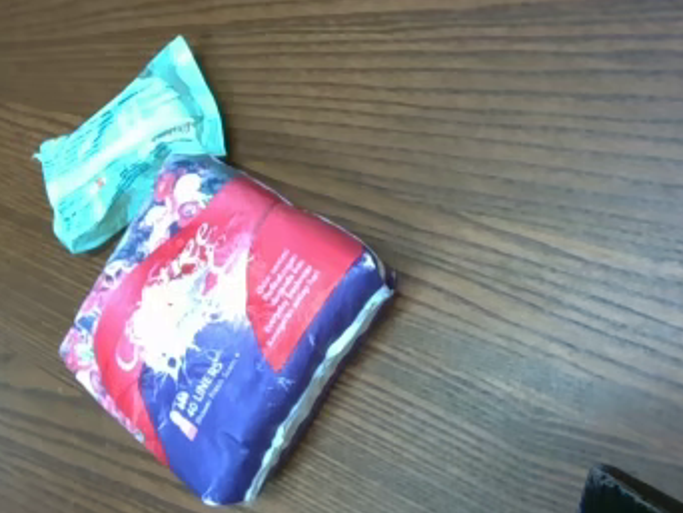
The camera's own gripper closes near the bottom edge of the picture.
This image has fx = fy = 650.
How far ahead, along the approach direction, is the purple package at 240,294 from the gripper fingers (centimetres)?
18.1 centimetres more.
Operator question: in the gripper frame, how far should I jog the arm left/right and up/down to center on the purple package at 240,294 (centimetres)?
Go 1.0 centimetres left and 5.9 centimetres down.
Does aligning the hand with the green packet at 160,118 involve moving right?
No
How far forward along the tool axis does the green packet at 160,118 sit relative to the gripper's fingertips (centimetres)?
28.6 centimetres more.
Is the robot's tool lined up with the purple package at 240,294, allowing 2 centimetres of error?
No
